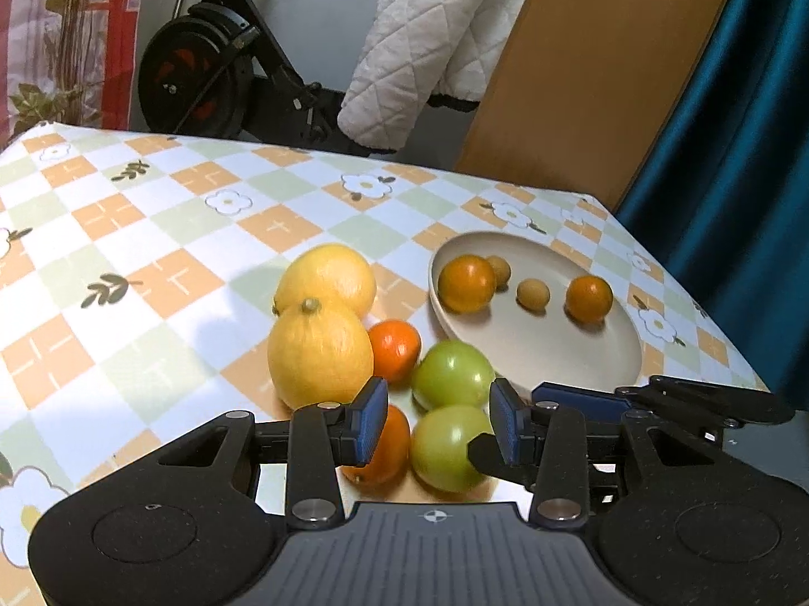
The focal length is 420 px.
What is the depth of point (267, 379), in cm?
22.7
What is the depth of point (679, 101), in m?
0.595
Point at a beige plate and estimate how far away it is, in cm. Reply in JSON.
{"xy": [528, 348], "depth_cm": 32.2}
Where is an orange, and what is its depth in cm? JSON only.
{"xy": [395, 340], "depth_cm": 24.5}
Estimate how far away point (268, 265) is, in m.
0.298
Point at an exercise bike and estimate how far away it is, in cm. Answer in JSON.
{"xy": [199, 86], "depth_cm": 97.9}
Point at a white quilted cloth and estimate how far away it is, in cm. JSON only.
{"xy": [450, 3], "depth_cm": 66.8}
